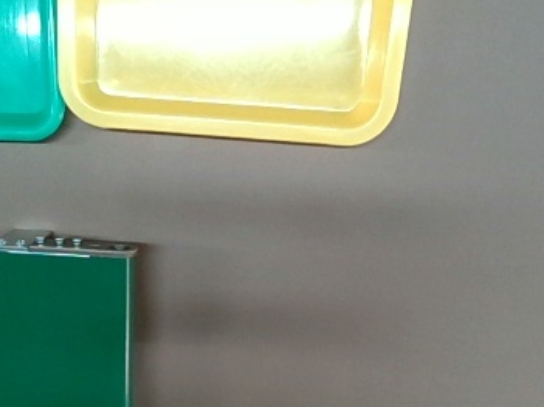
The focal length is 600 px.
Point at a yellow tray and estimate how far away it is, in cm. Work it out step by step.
Pixel: (214, 23)
Edge pixels: (59, 28), (406, 28)
Size in pixels = 406 - 59 = 347 px
Real size ≈ 26.4 cm
Distance = focal length * real size / size in pixels = 600 * 26.4 / 347 = 45.6 cm
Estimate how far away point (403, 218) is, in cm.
51.8
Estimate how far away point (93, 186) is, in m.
0.517
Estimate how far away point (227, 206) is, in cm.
51.9
